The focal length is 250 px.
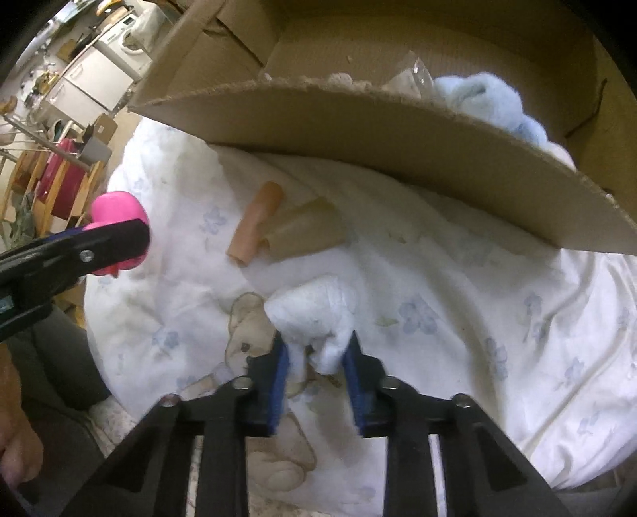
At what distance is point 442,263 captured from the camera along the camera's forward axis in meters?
0.117

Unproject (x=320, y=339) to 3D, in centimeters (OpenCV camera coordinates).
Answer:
(0.2, 2.9, 10.7)

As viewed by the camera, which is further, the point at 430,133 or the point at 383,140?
the point at 383,140

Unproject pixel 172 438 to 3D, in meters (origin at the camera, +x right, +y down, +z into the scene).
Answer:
(-0.042, 0.048, 0.051)

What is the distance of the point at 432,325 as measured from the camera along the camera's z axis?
0.116 metres

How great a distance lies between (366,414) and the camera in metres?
0.068

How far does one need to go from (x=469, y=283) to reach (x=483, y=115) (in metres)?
0.083

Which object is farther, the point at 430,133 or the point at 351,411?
the point at 351,411

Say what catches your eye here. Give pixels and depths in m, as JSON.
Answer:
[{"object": "floral quilt", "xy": [457, 338], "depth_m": 0.111}]

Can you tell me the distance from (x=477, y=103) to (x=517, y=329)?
0.386 ft

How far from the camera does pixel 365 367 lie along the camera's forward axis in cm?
9.1

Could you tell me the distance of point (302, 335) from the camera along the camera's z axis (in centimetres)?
10.5

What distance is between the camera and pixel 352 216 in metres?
0.135

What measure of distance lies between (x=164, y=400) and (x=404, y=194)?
15.0 centimetres

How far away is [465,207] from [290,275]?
0.110 m

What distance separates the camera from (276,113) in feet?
0.274

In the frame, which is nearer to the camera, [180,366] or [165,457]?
[165,457]

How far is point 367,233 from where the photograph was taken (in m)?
0.131
